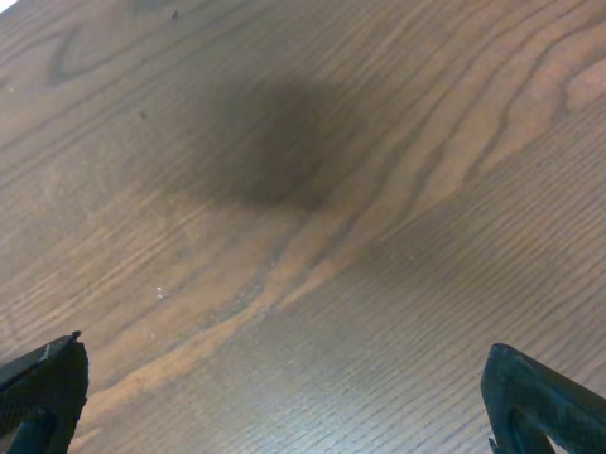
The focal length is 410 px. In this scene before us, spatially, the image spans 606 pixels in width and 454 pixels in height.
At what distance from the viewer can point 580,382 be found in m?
0.23

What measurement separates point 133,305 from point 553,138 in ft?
0.96

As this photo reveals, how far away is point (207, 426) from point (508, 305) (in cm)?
19.5

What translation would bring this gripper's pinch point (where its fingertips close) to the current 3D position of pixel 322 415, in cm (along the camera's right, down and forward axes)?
(1.7, 7.8, 14.9)

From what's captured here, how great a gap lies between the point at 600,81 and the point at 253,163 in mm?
228

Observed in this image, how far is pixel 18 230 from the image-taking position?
0.29 m

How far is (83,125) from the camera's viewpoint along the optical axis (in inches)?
12.01

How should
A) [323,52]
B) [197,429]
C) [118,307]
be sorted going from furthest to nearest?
[323,52] > [118,307] > [197,429]

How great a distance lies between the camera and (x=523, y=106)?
0.27 metres

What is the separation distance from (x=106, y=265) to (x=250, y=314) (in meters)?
0.11

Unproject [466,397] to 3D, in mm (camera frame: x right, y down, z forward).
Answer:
(93, 97, 238)

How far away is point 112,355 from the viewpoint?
0.27 metres

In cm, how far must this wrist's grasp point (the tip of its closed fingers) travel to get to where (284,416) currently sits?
17.1

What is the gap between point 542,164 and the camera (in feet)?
0.85

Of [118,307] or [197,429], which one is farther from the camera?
[118,307]

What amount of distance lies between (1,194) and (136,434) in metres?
0.21

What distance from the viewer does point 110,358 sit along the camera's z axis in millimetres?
266

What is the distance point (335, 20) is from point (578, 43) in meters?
0.16

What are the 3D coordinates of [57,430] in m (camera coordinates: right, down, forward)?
(-0.052, 0.043, 0.083)

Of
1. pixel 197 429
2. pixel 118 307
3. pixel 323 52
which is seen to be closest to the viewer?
pixel 197 429

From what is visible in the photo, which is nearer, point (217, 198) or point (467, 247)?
point (467, 247)

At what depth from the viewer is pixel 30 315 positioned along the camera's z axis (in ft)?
0.91

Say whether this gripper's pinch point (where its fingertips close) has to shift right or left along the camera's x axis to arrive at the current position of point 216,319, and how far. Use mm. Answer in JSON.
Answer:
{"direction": "left", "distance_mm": 51}

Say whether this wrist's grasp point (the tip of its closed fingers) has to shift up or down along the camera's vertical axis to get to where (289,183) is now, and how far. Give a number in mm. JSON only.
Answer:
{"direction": "up", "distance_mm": 64}

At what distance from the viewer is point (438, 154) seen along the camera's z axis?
10.58 inches

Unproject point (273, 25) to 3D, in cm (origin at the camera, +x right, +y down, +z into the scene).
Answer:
(-2.2, -15.0, 30.3)
